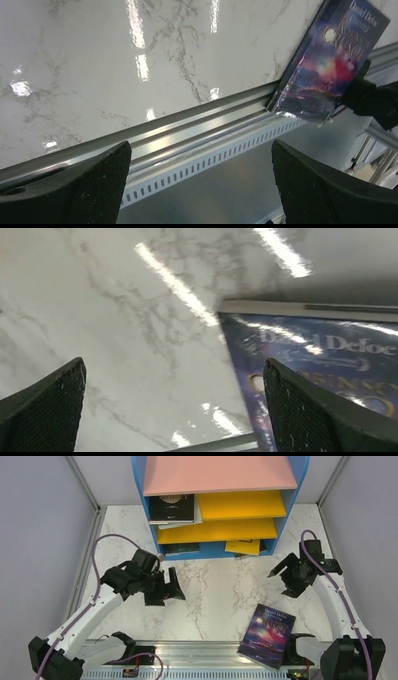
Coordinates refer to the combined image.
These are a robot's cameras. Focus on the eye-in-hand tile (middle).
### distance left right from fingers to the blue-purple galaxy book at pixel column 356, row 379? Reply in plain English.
The side offset from the fingertips to the blue-purple galaxy book at pixel column 356, row 379 works out to 12.1 centimetres right.

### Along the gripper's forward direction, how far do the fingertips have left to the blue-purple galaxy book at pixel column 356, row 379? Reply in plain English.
The fingertips would draw even with the blue-purple galaxy book at pixel column 356, row 379 after a forward move of 3.5 centimetres.

